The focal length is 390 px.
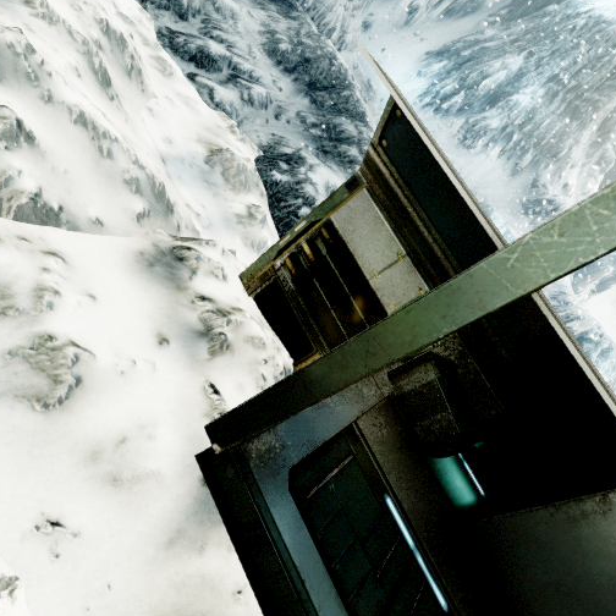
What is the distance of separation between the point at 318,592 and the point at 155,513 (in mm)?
2027

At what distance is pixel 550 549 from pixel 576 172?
1518 inches

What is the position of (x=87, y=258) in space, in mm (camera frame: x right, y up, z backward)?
(-2551, 567, -4343)

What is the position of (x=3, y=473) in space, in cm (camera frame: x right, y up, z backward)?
(-220, -120, -265)

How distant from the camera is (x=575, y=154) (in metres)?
31.6

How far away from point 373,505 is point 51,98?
18.9 ft

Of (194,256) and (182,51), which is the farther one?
(182,51)

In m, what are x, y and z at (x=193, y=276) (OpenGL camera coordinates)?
(-1.63, 0.43, -5.42)

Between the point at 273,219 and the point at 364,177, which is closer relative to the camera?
the point at 364,177

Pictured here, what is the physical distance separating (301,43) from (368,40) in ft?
58.5

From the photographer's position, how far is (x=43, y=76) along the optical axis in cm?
470

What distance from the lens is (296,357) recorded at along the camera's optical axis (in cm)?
606

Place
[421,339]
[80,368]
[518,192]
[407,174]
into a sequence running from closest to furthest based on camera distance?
[421,339] < [80,368] < [407,174] < [518,192]

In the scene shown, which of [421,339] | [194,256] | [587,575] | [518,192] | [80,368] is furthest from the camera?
[518,192]

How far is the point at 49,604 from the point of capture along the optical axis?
8.08 ft

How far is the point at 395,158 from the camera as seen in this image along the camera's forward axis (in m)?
4.41

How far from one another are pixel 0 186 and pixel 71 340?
1.83 m

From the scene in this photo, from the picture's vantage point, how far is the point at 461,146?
1055 inches

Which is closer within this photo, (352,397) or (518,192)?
(352,397)

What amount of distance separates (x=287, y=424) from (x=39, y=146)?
4344mm

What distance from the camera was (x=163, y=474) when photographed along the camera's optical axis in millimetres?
3495

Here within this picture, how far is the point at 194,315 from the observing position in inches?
198

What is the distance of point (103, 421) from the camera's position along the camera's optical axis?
132 inches
